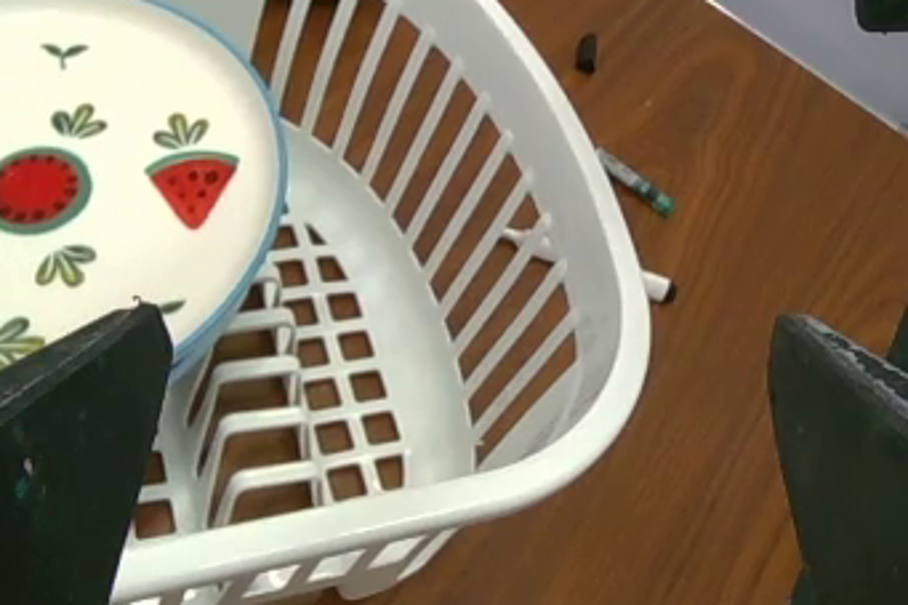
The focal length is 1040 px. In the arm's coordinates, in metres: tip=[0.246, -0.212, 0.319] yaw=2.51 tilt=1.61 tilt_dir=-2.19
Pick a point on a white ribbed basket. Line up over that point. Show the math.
White ribbed basket: at (416, 379)
Going straight down, the gripper lands: below the picture
Error right in the picture ≈ 0.055 m
Error up in the picture ≈ 0.180 m
Picture right, in the arm's axes = (cos(yaw), sin(yaw)) = (cos(2.51), sin(2.51)) = (-0.807, 0.590)
Picture up, in the arm's axes = (-sin(yaw), cos(yaw)) = (-0.590, -0.807)
Move = error right · picture right + error up · picture up = 0.055 · (-0.807, 0.590) + 0.180 · (-0.590, -0.807) = (-0.151, -0.113) m
Goal = tip + move = (0.246, -0.212) + (-0.151, -0.113) = (0.095, -0.325) m
Length of the move = √((-0.151)² + (-0.113)²) = 0.189 m
Already lined up (within 0.02 m)? 0.189 ≥ 0.02, so no
